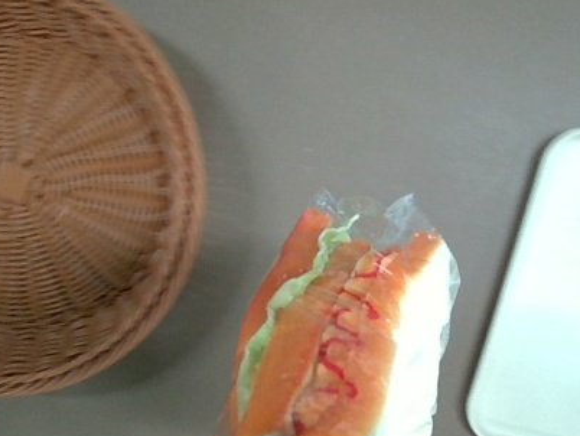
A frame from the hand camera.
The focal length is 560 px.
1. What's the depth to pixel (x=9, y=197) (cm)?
approximately 43.7 cm
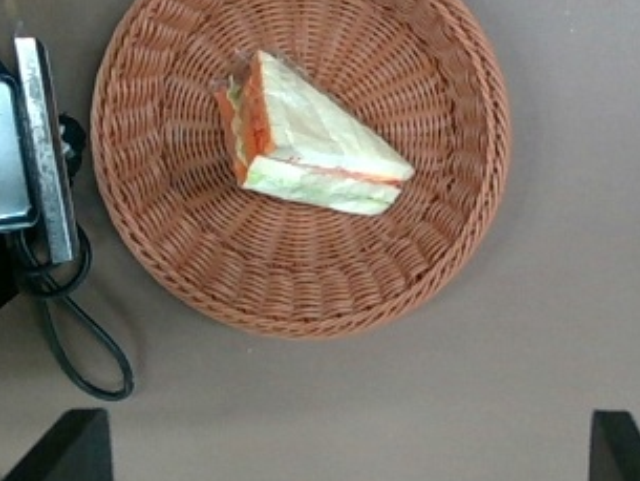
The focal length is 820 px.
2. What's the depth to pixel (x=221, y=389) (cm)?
approximately 68.8 cm
